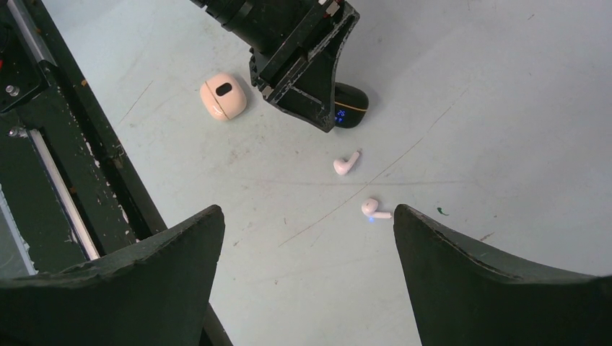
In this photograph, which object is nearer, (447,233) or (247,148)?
(447,233)

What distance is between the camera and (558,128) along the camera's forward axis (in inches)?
12.38

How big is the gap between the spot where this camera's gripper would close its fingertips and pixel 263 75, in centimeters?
14.3

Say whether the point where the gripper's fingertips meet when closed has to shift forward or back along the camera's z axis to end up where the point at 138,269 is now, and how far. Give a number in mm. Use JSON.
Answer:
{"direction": "back", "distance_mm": 72}

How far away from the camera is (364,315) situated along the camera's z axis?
30.3cm

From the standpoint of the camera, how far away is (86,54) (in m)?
0.41

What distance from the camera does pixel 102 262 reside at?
0.08 meters

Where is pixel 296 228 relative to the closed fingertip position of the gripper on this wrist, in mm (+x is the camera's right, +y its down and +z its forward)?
(-12, 40, 178)

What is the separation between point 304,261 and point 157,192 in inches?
7.33

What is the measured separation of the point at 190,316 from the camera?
0.352 ft

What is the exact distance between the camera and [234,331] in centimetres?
31.5

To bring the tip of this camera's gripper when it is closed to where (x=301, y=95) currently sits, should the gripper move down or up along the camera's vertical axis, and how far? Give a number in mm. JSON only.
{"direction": "up", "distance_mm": 89}

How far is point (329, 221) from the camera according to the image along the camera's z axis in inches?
12.77

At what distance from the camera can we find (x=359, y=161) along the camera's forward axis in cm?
33.3

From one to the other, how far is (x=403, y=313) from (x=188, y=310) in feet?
0.82

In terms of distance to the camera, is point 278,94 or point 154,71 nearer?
point 278,94

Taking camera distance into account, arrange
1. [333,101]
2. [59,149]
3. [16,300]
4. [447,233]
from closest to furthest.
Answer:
[16,300], [447,233], [333,101], [59,149]

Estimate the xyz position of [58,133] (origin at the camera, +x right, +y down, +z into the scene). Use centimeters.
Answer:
(-31.2, -5.0, 38.4)

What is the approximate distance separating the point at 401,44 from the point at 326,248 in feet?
0.80

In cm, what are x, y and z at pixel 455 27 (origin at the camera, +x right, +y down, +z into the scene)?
(16.7, -16.5, 34.9)

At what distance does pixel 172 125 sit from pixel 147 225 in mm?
121

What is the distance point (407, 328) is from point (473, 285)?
0.843 feet

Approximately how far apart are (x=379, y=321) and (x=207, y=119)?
0.944 ft

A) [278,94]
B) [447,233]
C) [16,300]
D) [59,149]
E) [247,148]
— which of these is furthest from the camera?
[59,149]

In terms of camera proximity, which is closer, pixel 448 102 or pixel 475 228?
pixel 475 228

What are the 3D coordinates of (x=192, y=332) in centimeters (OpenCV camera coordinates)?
(-4.1, 5.7, 10.9)

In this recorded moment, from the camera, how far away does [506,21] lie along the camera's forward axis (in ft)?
1.13
